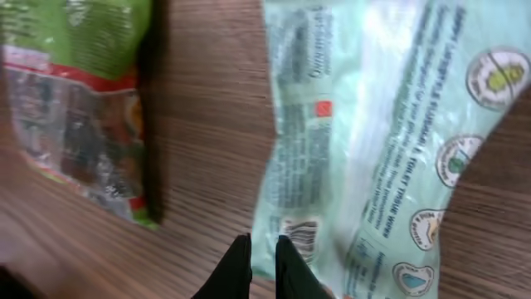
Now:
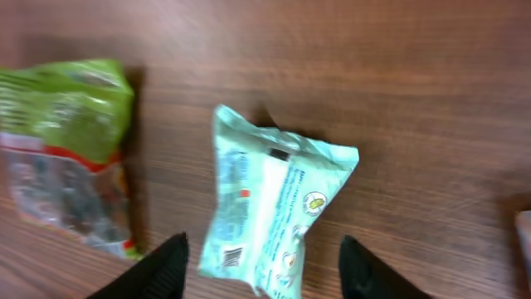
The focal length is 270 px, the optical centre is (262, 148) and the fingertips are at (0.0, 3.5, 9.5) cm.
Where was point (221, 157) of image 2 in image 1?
[276, 30]
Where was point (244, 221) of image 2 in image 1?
[321, 169]
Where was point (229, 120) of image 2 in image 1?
out of view
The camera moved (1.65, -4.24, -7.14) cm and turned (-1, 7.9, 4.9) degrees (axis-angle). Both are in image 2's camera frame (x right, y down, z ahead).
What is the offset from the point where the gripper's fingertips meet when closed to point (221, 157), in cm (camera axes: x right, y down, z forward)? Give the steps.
In image 1: (276, 30)
Lens distortion: small
With the camera's turn undone = (276, 30) rotated by (1, -7.9, -4.9) degrees = (228, 25)
Disparity in y = 25 - 157 = -132 px
Pixels from centre = 25 - 148 = -123 px
Depth = (focal length * move down - pixels from centre * move ahead) / disparity = (270 * (-4.24) - (-123) * (-7.14)) / (-132) = (-1144.8 - 878.22) / (-132) = -2023.02 / (-132) = 15.3 cm
Right of the camera = (x - centre x) * depth / focal length = (221 - 262) * 15.3 / 270 = -2.3 cm
Down from the camera = (y - centre y) * depth / focal length = (157 - 148) * 15.3 / 270 = 0.5 cm
From the fingertips = (right, down, depth) - fingertips = (-2.3, 0.5, 15.3) - (0.0, 3.5, 9.5) = (-2.3, -3.0, 5.8) cm
Would closing now pinch that exact spot? no
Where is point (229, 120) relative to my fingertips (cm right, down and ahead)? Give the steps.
In image 1: out of view, so can't triangulate
Estimated depth ≈ 16.0 cm
Right of the camera = (x - centre x) * depth / focal length = (229 - 262) * 16.0 / 270 = -2.0 cm
Down from the camera = (y - centre y) * depth / focal length = (120 - 148) * 16.0 / 270 = -1.7 cm
From the fingertips = (right, down, depth) - fingertips = (-2.0, -1.7, 16.0) - (0.0, 3.5, 9.5) = (-2.0, -5.2, 6.5) cm
Would closing now pinch that exact spot? no
